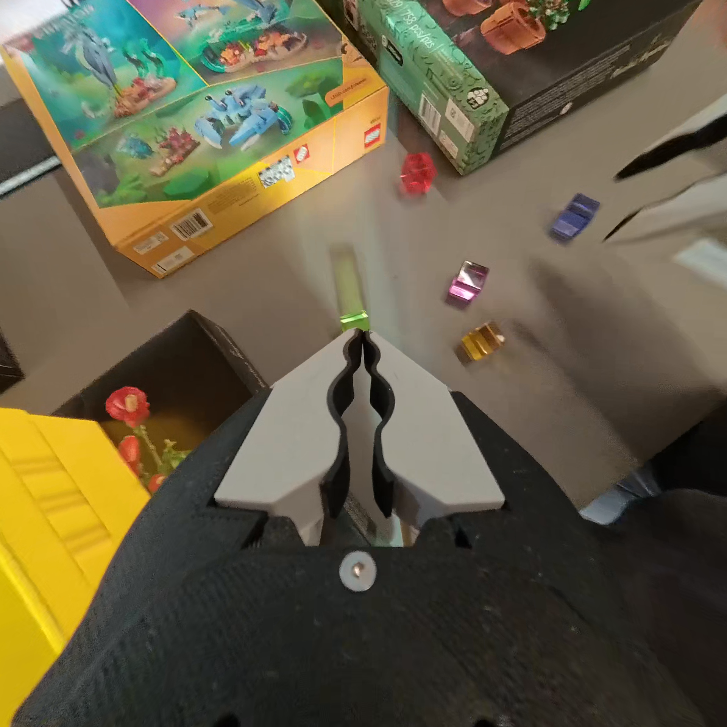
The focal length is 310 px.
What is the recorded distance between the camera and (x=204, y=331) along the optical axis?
0.789 ft

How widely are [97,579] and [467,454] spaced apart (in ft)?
0.584

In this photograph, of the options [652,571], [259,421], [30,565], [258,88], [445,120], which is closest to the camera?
[259,421]

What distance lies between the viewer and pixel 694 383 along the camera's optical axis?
278 millimetres

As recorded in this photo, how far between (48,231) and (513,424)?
1.679 feet

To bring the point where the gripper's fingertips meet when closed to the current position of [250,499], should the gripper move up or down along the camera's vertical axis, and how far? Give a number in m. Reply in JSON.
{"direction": "down", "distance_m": 0.043}

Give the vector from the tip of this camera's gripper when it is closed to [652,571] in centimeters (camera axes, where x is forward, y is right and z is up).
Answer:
(4.2, 18.5, -14.7)

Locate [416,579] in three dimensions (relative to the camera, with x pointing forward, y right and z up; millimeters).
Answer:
(49, 9, -35)

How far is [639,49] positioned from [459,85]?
19.4cm

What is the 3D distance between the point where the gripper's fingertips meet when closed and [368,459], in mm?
159

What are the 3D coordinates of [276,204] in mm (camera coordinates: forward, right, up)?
(317, -90, 165)

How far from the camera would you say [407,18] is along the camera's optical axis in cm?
29.0

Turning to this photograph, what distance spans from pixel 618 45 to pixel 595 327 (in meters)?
0.255

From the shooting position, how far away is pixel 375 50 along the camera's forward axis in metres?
0.331

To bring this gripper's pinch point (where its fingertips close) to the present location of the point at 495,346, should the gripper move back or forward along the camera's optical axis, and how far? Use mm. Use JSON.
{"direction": "forward", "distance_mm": 117}

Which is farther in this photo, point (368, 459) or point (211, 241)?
point (211, 241)

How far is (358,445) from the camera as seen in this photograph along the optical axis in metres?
0.277

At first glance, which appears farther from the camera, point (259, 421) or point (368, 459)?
point (368, 459)

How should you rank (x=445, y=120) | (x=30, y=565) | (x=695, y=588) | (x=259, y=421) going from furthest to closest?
(x=445, y=120), (x=695, y=588), (x=30, y=565), (x=259, y=421)

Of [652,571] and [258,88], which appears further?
[258,88]

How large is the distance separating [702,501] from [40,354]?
56.4 cm

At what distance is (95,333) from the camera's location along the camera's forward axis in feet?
0.994

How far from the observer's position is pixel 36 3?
3.978 feet

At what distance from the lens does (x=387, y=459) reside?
74 millimetres

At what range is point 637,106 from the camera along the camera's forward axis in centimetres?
33.4

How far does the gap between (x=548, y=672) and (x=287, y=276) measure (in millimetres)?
315

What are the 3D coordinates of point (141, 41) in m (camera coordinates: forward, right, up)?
(0.287, -0.209, 0.303)
